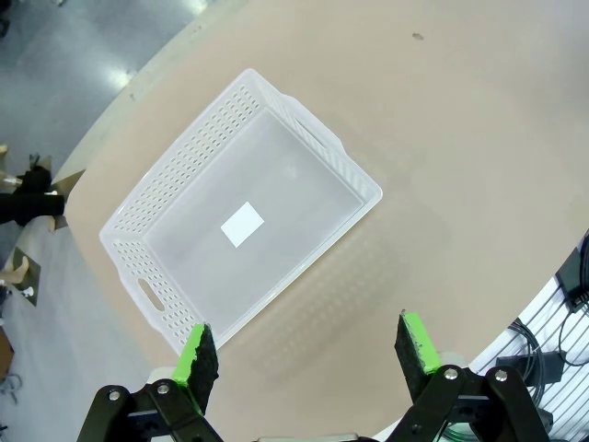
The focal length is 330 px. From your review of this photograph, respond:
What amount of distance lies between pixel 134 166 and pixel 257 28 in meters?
0.277

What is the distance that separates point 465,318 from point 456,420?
305mm

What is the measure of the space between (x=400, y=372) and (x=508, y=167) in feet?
0.938

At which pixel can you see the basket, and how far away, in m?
[188,133], 0.362 m

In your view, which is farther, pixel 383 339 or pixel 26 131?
pixel 26 131

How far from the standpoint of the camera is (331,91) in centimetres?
40.4

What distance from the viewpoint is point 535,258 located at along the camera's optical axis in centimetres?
33.7

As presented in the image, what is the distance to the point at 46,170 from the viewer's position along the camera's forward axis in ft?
5.176

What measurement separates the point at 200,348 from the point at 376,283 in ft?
0.955

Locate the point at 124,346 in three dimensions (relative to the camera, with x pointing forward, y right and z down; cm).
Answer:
(138.7, -81.2, 57.9)

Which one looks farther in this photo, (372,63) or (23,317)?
(23,317)

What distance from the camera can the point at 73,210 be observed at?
0.486 m

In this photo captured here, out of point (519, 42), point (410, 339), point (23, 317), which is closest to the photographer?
point (410, 339)

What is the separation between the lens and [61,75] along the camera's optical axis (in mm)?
1654

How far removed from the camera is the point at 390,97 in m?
0.388

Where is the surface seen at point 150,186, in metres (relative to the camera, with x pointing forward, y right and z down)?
(0.385, -0.177, -0.049)

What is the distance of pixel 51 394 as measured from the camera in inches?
59.62

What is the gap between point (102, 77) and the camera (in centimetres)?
155.1
